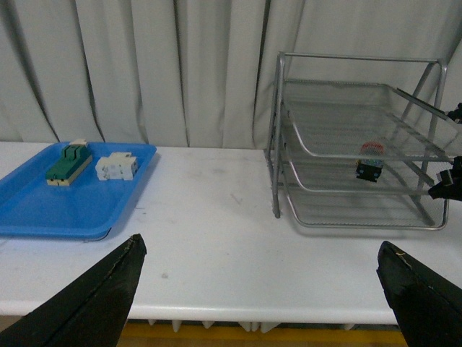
Operator: the white block at pixel (x=117, y=166) how wide
A) 4.1 cm B) 8.6 cm
Robot: B
Operator: Identify the one closer to the camera: the counter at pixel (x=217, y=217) or the green-topped block at pixel (x=68, y=163).
A) the counter B) the green-topped block
Robot: A
Operator: Report the depth value at the white block at pixel (x=117, y=166).
A) 276.0 cm B) 588.1 cm C) 129.5 cm D) 60.8 cm
Robot: D
Operator: Roughly how far is the counter from the green-topped block at pixel (x=68, y=163) in the actual scene?
A) 35.5 cm B) 52.5 cm
Robot: A
